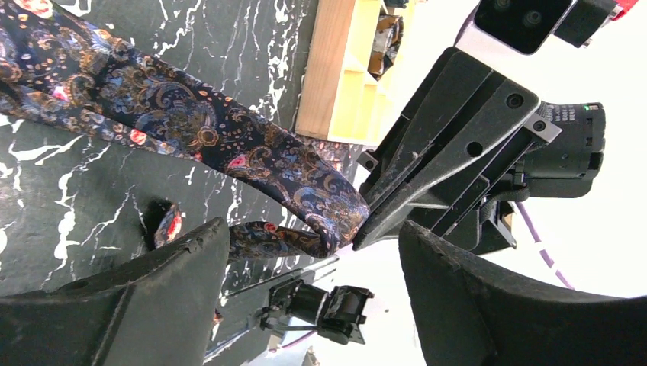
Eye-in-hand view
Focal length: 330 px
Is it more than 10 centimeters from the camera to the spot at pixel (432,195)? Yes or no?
Yes.
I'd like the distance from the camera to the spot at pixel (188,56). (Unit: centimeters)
Approx. 24.4 centimeters.
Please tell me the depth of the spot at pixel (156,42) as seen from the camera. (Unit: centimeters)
Approx. 21.6 centimeters.
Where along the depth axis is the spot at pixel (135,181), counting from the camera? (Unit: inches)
Approx. 9.0 inches.
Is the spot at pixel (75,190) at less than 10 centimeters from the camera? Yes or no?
No.
